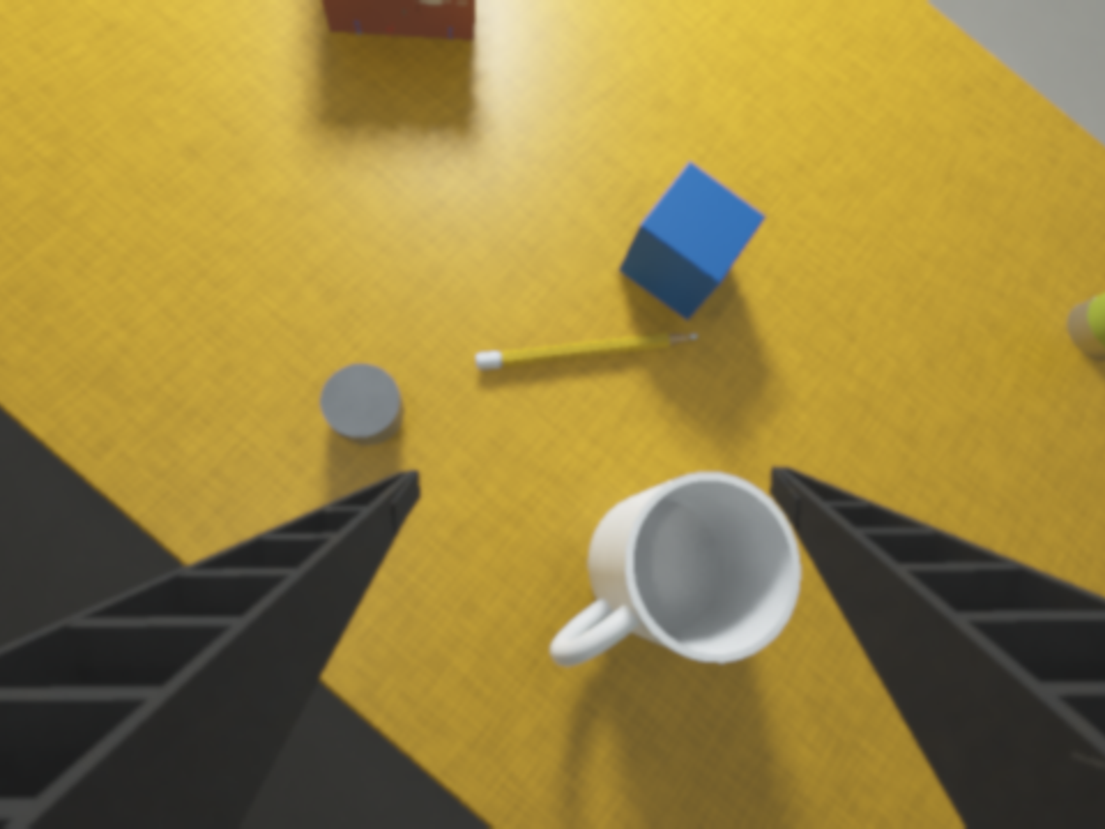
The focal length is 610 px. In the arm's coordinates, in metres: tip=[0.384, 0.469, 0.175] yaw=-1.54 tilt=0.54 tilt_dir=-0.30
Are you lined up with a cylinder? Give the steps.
Cylinder: pixel (362, 404)
Going straight down, the gripper lands at: (525, 529)
Offset right in the image ≈ -0.083 m
Offset up in the image ≈ 0.060 m
Image right, in the arm's axes = (cos(yaw), sin(yaw)) = (cos(-1.54), sin(-1.54)) = (0.031, -1.000)
Image up, in the arm's axes = (-sin(yaw), cos(yaw)) = (1.000, 0.031)
Move = offset right · image right + offset up · image up = -0.083 · (0.031, -1.000) + 0.060 · (1.000, 0.031) = (0.057, 0.085) m
New position = tip + move = (0.384, 0.469) + (0.057, 0.085) = (0.441, 0.554) m
Length of the move = √(0.057² + 0.085²) = 0.102 m
Lined up (within 0.02 m)? 0.102 ≥ 0.02, so no
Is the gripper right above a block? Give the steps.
Block: pixel (689, 240)
Going straight down, the gripper lands at: (525, 529)
Offset right in the image ≈ 0.082 m
Offset up in the image ≈ 0.148 m
Image right, in the arm's axes = (cos(yaw), sin(yaw)) = (cos(-1.54), sin(-1.54)) = (0.031, -1.000)
Image up, in the arm's axes = (-sin(yaw), cos(yaw)) = (1.000, 0.031)
Move = offset right · image right + offset up · image up = 0.082 · (0.031, -1.000) + 0.148 · (1.000, 0.031) = (0.151, -0.077) m
New position = tip + move = (0.384, 0.469) + (0.151, -0.077) = (0.535, 0.392) m
Length of the move = √(0.151² + (-0.077)²) = 0.169 m
Lined up (within 0.02 m)? 0.169 ≥ 0.02, so no
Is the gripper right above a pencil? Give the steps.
Pencil: pixel (578, 351)
Going straight down, the gripper lands at: (525, 529)
Offset right in the image ≈ 0.029 m
Offset up in the image ≈ 0.098 m
Image right, in the arm's axes = (cos(yaw), sin(yaw)) = (cos(-1.54), sin(-1.54)) = (0.031, -1.000)
Image up, in the arm's axes = (-sin(yaw), cos(yaw)) = (1.000, 0.031)
Move = offset right · image right + offset up · image up = 0.029 · (0.031, -1.000) + 0.098 · (1.000, 0.031) = (0.099, -0.026) m
New position = tip + move = (0.384, 0.469) + (0.099, -0.026) = (0.483, 0.443) m
Length of the move = √(0.099² + (-0.026)²) = 0.102 m
Lined up (within 0.02 m)? 0.102 ≥ 0.02, so no
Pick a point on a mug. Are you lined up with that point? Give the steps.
Mug: pixel (689, 572)
Going straight down, the gripper lands at: (525, 529)
Offset right in the image ≈ 0.089 m
Offset up in the image ≈ -0.024 m
Image right, in the arm's axes = (cos(yaw), sin(yaw)) = (cos(-1.54), sin(-1.54)) = (0.031, -1.000)
Image up, in the arm's axes = (-sin(yaw), cos(yaw)) = (1.000, 0.031)
Move = offset right · image right + offset up · image up = 0.089 · (0.031, -1.000) + (-0.024) · (1.000, 0.031) = (-0.021, -0.090) m
New position = tip + move = (0.384, 0.469) + (-0.021, -0.090) = (0.363, 0.379) m
Length of the move = √((-0.021)² + (-0.090)²) = 0.092 m
Lined up (within 0.02 m)? 0.092 ≥ 0.02, so no
